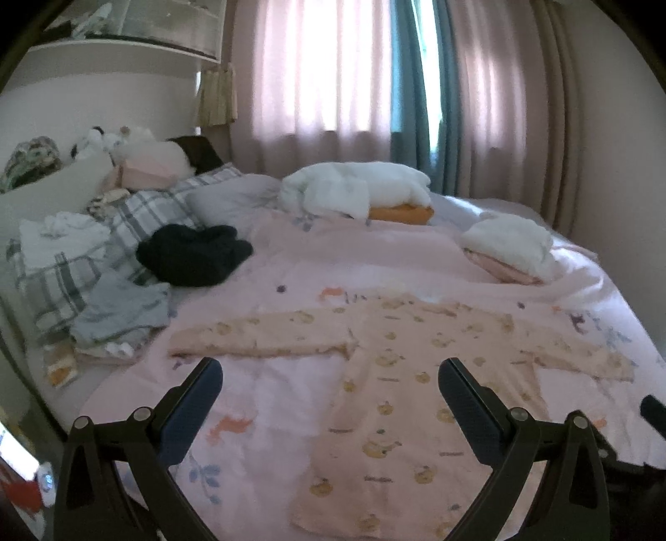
Question: Which is farther away in this picture, point 204,372 or point 214,187?
Answer: Point 214,187

Question: Given point 252,78 and point 504,330, return the one farther from the camera.
Answer: Point 252,78

Question: Is point 352,98 in front of point 505,361, as seen from the camera? Return a boolean.
Answer: False

Question: Find the distance between point 134,135 and the camera.
Answer: Around 807 millimetres

Question: Give me the direct distance from point 352,98 to point 505,361.
Answer: Around 1461 millimetres

